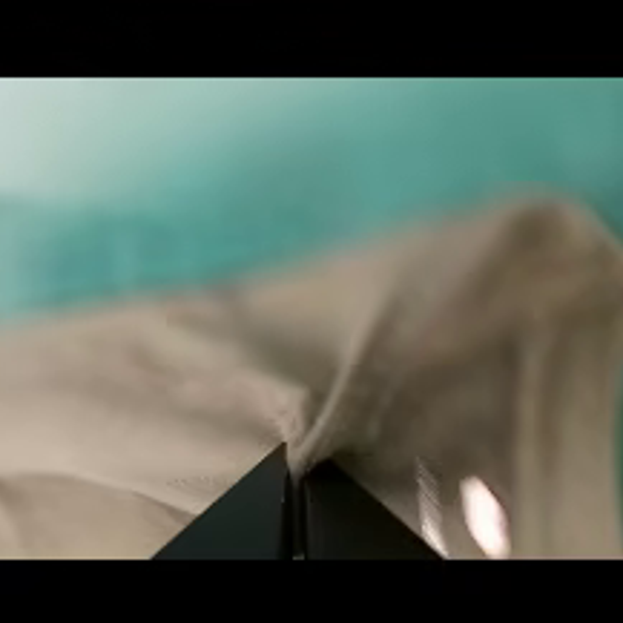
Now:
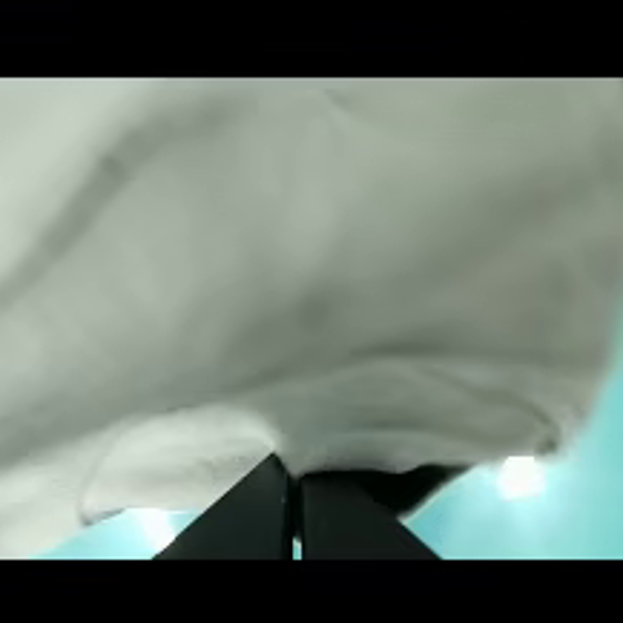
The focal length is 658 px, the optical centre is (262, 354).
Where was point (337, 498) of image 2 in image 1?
on the gripper
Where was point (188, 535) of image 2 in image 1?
on the gripper
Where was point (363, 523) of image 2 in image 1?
on the gripper
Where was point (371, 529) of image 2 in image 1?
on the gripper
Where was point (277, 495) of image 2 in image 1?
on the gripper
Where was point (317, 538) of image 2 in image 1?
on the gripper
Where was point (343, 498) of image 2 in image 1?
on the gripper
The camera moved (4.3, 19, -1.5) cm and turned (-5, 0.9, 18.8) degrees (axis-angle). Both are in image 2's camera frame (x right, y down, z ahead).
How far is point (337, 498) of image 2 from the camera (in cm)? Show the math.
In image 1: it moves with the camera, so can't triangulate
Estimated depth ≈ 13.0 cm
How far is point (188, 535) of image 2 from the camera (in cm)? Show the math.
In image 1: it moves with the camera, so can't triangulate
Estimated depth ≈ 11.5 cm
